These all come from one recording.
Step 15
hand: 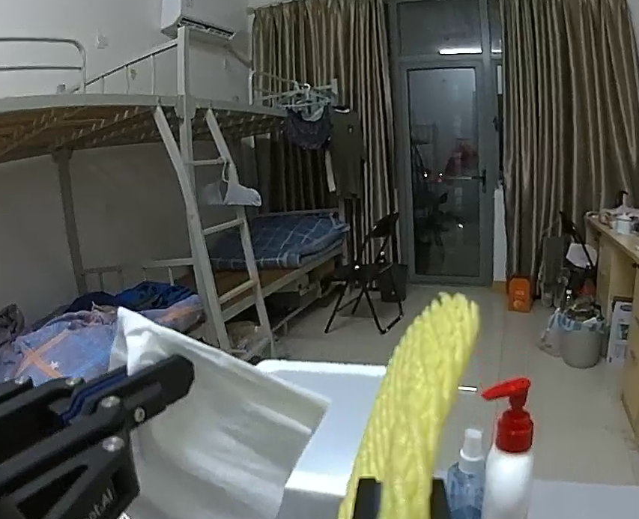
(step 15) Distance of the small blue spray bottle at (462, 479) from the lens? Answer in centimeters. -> Roughly 35 cm
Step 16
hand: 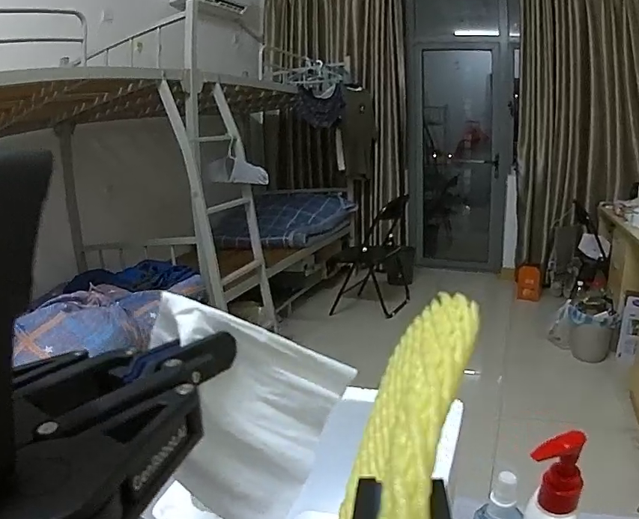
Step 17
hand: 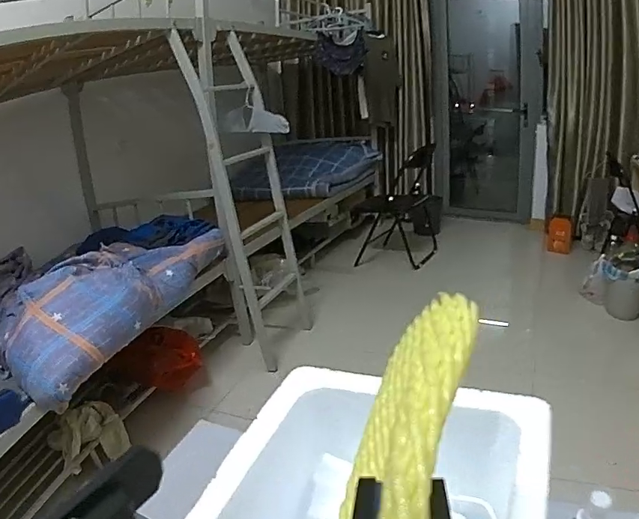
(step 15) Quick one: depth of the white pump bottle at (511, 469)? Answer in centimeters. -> Roughly 27 cm
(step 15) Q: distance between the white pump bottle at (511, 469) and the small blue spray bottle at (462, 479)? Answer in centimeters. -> Roughly 9 cm
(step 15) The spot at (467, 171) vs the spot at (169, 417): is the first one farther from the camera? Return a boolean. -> True
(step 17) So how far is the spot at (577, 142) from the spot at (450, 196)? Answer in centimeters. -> Roughly 120 cm
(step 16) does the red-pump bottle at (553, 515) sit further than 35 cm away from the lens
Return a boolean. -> False
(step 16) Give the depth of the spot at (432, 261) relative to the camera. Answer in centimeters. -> Roughly 397 cm
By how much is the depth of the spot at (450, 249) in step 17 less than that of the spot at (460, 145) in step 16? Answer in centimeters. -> 54 cm
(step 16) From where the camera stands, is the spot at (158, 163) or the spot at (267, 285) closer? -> The spot at (267, 285)
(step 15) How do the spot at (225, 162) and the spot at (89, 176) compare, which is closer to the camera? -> The spot at (225, 162)
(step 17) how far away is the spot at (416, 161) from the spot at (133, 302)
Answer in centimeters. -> Roughly 184 cm
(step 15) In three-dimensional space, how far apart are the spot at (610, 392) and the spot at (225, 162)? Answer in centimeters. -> Roughly 218 cm
